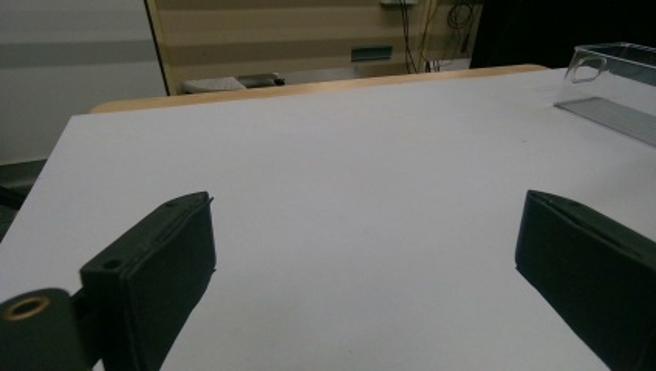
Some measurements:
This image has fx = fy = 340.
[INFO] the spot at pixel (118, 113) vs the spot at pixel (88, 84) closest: The spot at pixel (118, 113).
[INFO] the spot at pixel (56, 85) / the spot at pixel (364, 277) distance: 1.435 meters.
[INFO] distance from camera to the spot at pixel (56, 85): 1.166 meters.
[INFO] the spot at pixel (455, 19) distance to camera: 1.628 meters.
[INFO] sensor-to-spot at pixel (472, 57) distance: 1.487 meters.
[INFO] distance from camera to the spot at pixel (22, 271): 0.190 meters.
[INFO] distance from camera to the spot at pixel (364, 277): 0.196 meters.
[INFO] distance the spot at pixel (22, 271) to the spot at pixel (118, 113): 0.227 meters.
